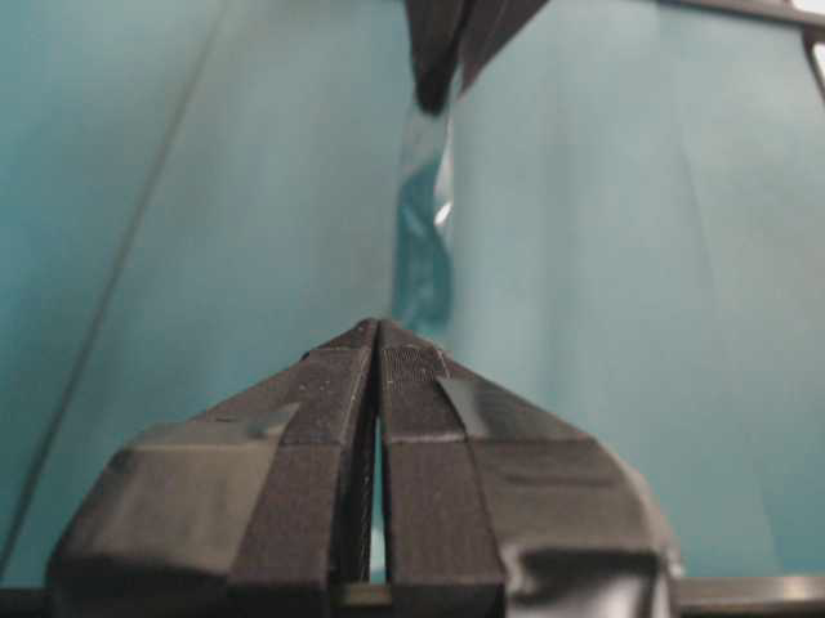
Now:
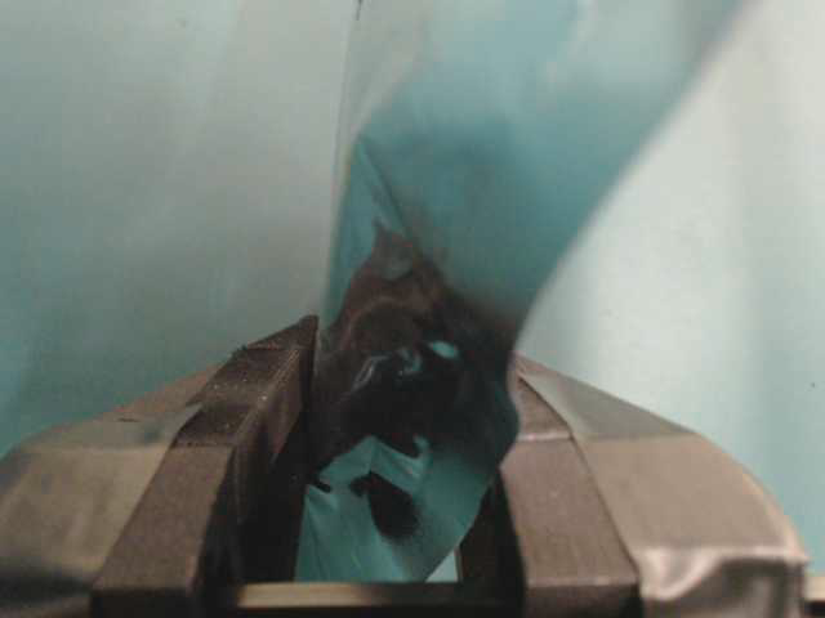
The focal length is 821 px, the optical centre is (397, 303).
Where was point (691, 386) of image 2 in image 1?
[519, 382]
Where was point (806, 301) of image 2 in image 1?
[574, 349]
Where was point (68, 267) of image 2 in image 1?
[256, 331]
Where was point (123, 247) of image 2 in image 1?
[277, 324]
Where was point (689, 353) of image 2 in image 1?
[518, 368]
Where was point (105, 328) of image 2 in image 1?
[271, 354]
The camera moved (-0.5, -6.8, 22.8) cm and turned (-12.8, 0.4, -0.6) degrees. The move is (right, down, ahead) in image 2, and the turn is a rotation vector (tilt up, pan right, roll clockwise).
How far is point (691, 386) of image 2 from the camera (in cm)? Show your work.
Same point in image 1: (519, 382)
Lens distortion: small
With the camera's turn undone = (519, 382) rotated by (12.8, -0.4, 0.6) degrees = (514, 199)
Disparity in y = 199 - 386 = -187 px
Pixels from centre = 199 - 303 = -104 px
Depth = (focal length · move down - pixels from centre · move ahead) / disparity = (821 · (-6.8) - (-104) · 22.8) / (-187) = (-5582.8 - (-2371.2)) / (-187) = -3211.6 / (-187) = 17.2 cm
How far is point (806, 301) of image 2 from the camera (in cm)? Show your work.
Same point in image 1: (574, 349)
Lens distortion: small
With the camera's turn undone = (574, 349) rotated by (12.8, -0.4, 0.6) degrees = (571, 166)
Disparity in x = 571 - 806 = -235 px
Pixels from centre = 571 - 397 = 174 px
Depth = (focal length · move right - pixels from centre · move ahead) / disparity = (821 · (-0.5) - 174 · 22.8) / (-235) = (-410.5 - 3967.2) / (-235) = -4377.7 / (-235) = 18.6 cm
